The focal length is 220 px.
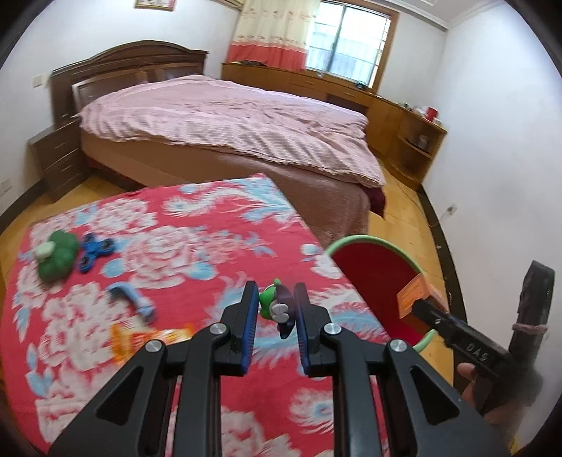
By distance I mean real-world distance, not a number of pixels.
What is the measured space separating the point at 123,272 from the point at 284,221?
10.23 inches

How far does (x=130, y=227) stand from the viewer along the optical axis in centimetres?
28.2

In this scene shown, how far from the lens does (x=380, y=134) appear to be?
93.86 inches

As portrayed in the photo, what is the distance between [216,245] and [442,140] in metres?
2.449

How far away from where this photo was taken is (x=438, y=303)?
0.171 meters

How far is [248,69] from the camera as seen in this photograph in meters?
2.523

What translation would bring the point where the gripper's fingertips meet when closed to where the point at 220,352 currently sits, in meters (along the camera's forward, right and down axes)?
(-0.065, -0.020, 0.008)

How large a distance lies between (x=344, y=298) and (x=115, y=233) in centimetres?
35.1

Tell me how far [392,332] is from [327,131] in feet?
2.934

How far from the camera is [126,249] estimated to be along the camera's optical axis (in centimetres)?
25.3

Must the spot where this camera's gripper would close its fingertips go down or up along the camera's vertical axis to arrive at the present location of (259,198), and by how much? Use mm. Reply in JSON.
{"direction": "up", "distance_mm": 98}

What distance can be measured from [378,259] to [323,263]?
18.3cm

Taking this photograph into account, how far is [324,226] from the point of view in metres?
0.791

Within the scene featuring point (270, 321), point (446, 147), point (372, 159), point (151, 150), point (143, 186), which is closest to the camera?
point (270, 321)

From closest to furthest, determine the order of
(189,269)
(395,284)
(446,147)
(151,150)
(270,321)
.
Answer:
(270,321) < (189,269) < (395,284) < (151,150) < (446,147)

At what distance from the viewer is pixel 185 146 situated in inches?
30.98

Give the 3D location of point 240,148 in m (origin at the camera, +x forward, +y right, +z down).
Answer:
(0.763, -0.144, -0.318)

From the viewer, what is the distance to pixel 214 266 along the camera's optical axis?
0.878 ft

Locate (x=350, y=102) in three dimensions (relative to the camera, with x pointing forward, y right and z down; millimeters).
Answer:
(2425, 975, -1753)

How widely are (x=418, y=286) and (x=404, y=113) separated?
105.12 inches

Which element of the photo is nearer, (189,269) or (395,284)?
(189,269)

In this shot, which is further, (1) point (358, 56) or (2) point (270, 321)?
(1) point (358, 56)

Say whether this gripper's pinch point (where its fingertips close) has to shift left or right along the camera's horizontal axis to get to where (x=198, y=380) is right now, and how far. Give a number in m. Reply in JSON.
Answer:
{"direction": "left", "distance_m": 0.023}

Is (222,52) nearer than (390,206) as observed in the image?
No

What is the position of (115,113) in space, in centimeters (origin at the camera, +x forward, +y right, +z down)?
(93.0, -104.9, -77.0)

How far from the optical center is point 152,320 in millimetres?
194

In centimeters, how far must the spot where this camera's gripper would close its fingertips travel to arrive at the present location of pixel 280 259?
16.7
